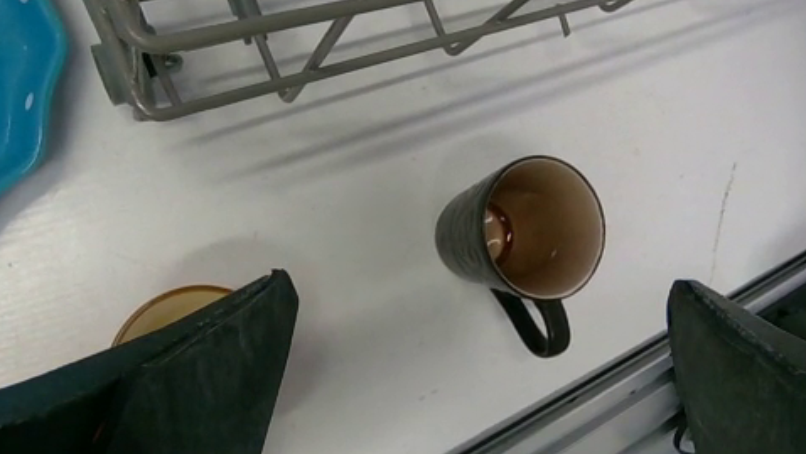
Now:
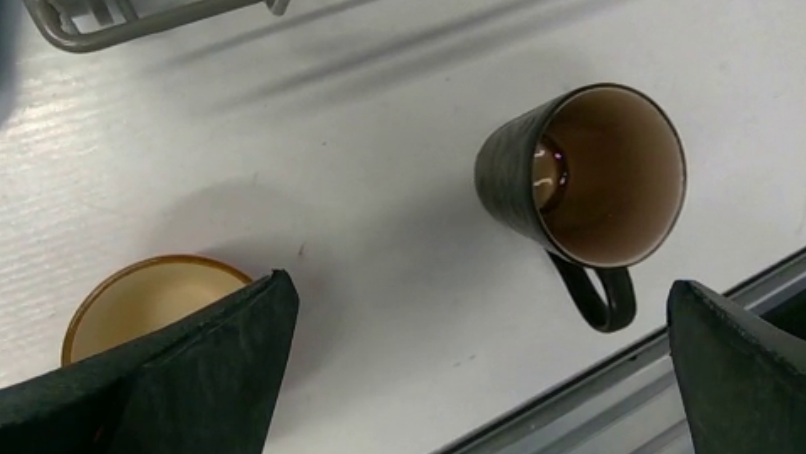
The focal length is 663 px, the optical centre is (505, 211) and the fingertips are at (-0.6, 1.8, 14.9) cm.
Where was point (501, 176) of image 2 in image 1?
[459, 230]
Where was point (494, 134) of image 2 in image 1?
[452, 200]
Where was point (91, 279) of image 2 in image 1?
[115, 317]
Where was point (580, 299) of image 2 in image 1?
[525, 335]
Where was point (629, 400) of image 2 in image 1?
[572, 434]
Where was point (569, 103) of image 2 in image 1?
[511, 170]
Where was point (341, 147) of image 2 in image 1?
[327, 211]
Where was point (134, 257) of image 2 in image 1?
[153, 295]
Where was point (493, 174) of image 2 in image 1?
[451, 229]
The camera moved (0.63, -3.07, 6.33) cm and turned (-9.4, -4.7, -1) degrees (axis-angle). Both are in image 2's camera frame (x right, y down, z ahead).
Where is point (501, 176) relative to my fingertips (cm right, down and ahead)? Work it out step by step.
In image 1: (459, 230)
Lens distortion: small
Without the rotation = (459, 230) rotated by (9.4, 4.7, 1) degrees = (514, 120)
Parallax in y = 120 - 176 = -56 px
Pixels from centre = 120 - 211 = -91 px
Depth = (focal length × move down - pixels from centre × move ahead) / parallax = (663 × (-3.07) - (-91) × 6.33) / (-56) = (-2035.41 - (-576.03)) / (-56) = -1459.38 / (-56) = 26.1 cm
Right of the camera = (x - centre x) × depth / focal length = (501 - 505) × 26.1 / 663 = -0.2 cm
Down from the camera = (y - centre y) × depth / focal length = (176 - 211) × 26.1 / 663 = -1.4 cm
Offset = (right, down, depth) - fingertips = (-0.2, -1.4, 26.1) - (-0.6, 1.8, 14.9) = (0.4, -3.2, 11.2) cm
Between the fingers? no
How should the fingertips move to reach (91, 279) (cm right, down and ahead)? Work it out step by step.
In image 1: (115, 317)
Lens distortion: small
Without the rotation = (115, 317) rotated by (9.4, 4.7, 1) degrees = (188, 199)
Parallax in x = 188 - 91 = 97 px
Pixels from centre = 188 - 505 = -317 px
Depth = (focal length × move right - pixels from centre × move ahead) / parallax = (663 × 0.63 - (-317) × 6.33) / 97 = (417.69 - (-2006.61)) / 97 = 2424.3 / 97 = 25.0 cm
Right of the camera ≈ -15.8 cm
Down from the camera ≈ 2.6 cm
Offset = (right, down, depth) - fingertips = (-15.8, 2.6, 25.0) - (-0.6, 1.8, 14.9) = (-15.2, 0.8, 10.1) cm
Between the fingers? no
